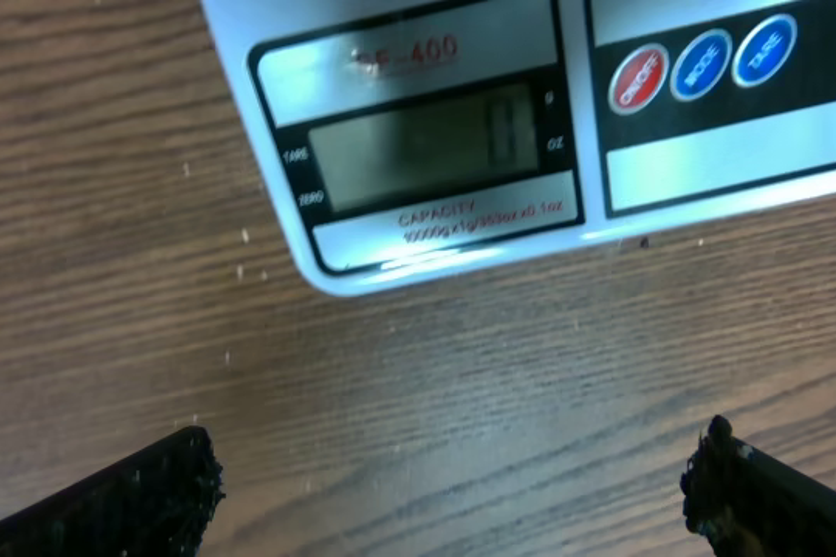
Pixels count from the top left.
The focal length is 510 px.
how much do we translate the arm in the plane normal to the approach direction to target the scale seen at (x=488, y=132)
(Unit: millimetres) right by 6 mm; up by 52 mm
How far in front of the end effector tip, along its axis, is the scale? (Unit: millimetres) around 49 mm
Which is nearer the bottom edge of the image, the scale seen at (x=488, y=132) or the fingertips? the fingertips
